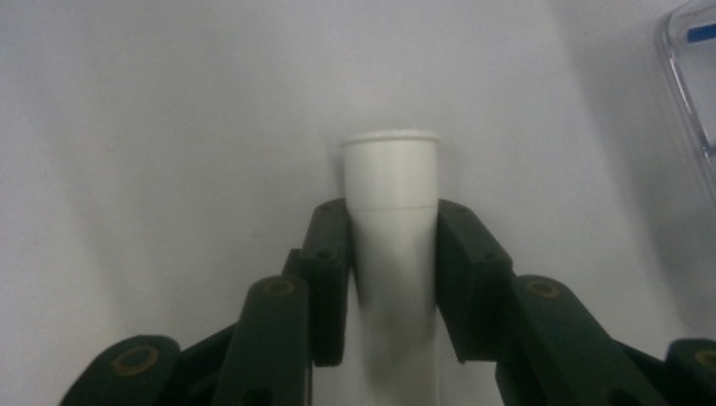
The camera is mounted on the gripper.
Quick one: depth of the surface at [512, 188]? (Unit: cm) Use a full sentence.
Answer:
From where the picture was taken, the surface at [512, 188] is about 11.1 cm away.
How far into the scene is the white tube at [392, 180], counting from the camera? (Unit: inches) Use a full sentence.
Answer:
Measured from the camera, the white tube at [392, 180] is 2.8 in away.
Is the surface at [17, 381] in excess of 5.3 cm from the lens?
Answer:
Yes
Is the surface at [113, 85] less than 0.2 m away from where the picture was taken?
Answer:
Yes
